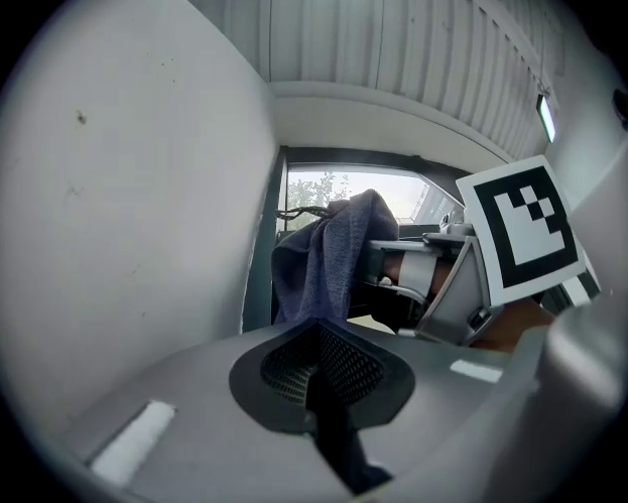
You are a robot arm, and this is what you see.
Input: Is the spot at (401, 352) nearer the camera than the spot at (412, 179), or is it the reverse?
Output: spot at (401, 352)
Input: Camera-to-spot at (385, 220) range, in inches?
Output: 4.7
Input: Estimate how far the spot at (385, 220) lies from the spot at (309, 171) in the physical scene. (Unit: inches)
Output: 34.0
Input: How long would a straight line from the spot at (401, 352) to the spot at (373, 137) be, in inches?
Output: 43.2
